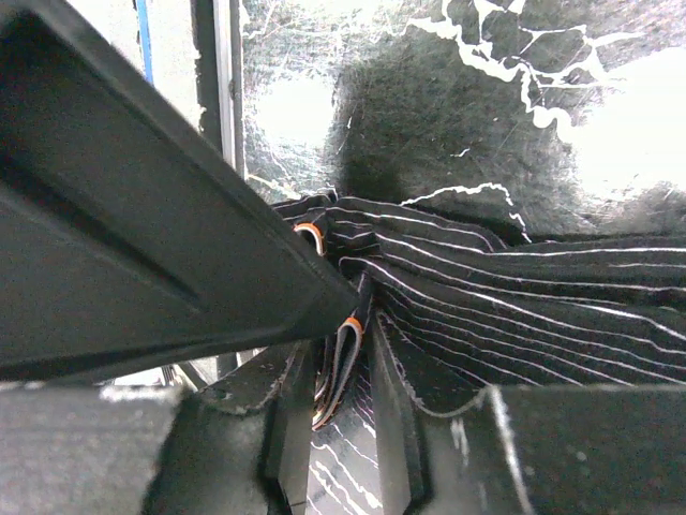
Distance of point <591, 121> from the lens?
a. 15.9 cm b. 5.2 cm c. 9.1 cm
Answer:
c. 9.1 cm
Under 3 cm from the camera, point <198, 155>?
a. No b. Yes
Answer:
a. No
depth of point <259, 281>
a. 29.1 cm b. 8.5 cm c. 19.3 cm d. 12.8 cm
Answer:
b. 8.5 cm
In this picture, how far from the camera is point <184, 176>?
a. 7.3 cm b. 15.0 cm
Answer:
a. 7.3 cm
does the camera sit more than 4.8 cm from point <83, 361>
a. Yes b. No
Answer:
a. Yes
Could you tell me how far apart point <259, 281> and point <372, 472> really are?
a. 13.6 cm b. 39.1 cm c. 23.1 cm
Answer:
a. 13.6 cm
